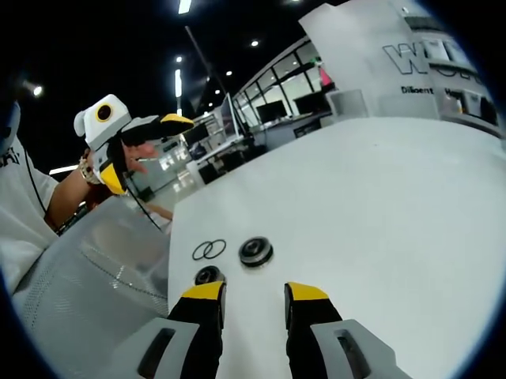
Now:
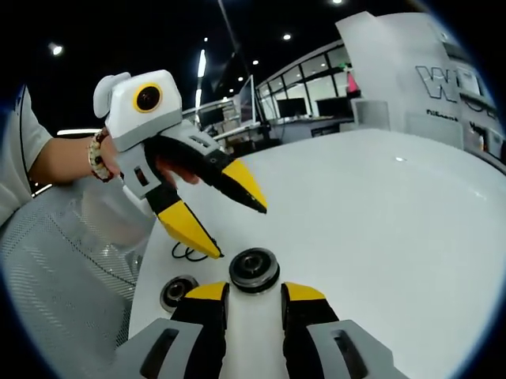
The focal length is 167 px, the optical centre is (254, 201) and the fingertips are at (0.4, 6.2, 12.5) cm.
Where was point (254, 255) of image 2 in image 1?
[254, 240]
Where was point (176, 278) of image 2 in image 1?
[202, 269]
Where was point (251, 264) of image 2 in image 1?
[252, 246]
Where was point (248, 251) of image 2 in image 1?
[250, 239]
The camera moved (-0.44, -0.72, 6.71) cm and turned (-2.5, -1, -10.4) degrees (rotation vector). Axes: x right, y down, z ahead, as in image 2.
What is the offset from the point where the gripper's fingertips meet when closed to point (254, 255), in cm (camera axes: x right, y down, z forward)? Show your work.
Same point in image 1: (254, 240)
Lens distortion: small
Corrected for the turn = (254, 240) rotated by (2.5, 1, 10.4) degrees = (251, 232)
Parallax in y = 232 - 255 = -23 px
Pixels from centre = 232 - 201 = 31 px
Depth = (focal length × move down - pixels from centre × move ahead) / parallax = (167 × (-0.72) - 31 × 6.71) / (-23) = (-120.24 - 208.01) / (-23) = -328.25 / (-23) = 14.3 cm
Right of the camera ≈ 0.0 cm
Down from the camera ≈ 4.8 cm
Offset = (right, down, depth) - fingertips = (0.0, 4.8, 14.3) - (0.4, 6.2, 12.5) = (-0.4, -1.4, 1.8) cm
Between the fingers? no
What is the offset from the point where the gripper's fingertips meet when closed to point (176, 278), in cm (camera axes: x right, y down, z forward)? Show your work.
Same point in image 1: (202, 269)
Lens distortion: too large to triangulate
Estimated depth ≈ 13.1 cm
Right of the camera ≈ -7.3 cm
Down from the camera ≈ 7.1 cm
Offset = (right, down, depth) - fingertips = (-7.3, 7.1, 13.1) - (0.4, 6.2, 12.5) = (-7.7, 0.9, 0.6) cm
Between the fingers? no
